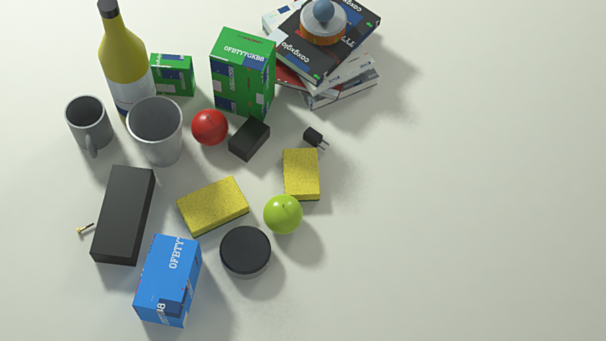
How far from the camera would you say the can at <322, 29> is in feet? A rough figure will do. 4
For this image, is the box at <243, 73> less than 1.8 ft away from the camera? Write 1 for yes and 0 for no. 0
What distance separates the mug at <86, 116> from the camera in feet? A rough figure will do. 4
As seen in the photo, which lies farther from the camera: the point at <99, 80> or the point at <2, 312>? point at <99, 80>
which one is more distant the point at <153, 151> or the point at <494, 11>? point at <494, 11>
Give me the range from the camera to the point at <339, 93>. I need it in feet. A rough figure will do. 4
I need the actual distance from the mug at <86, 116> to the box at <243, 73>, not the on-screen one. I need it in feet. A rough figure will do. 1
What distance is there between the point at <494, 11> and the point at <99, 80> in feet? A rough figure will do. 3
